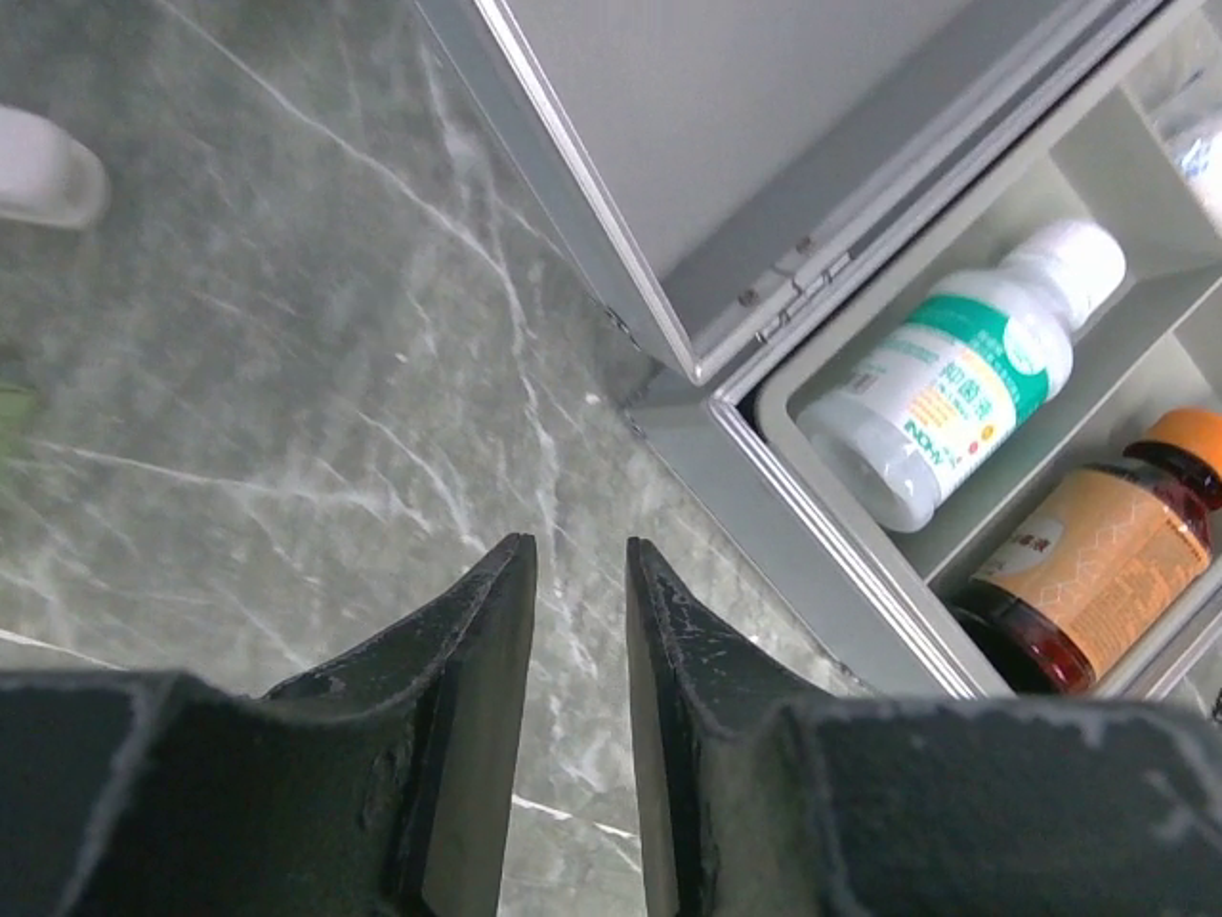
What's the white bottle @ 982,352's width? 4.2 cm
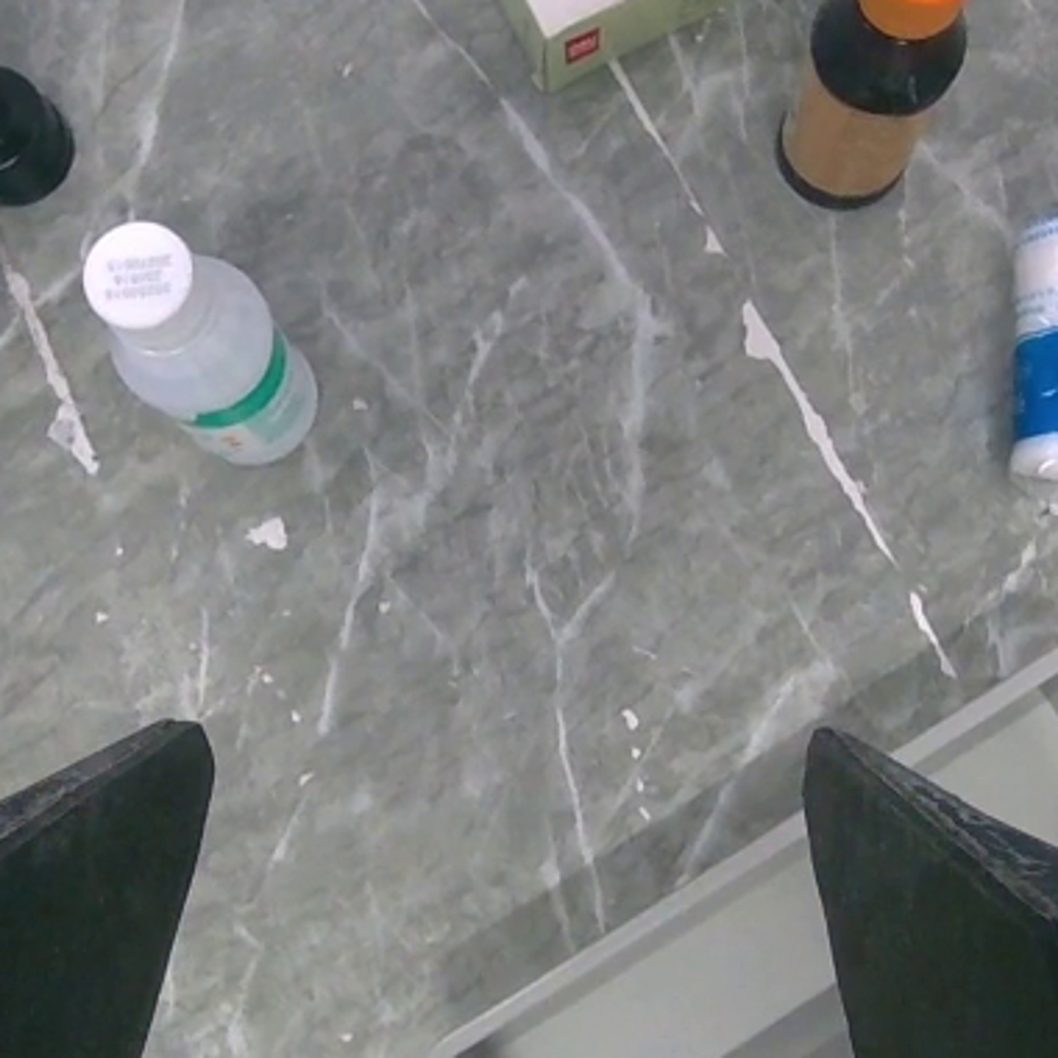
What's the white cap @ 137,268's width? 2.7 cm
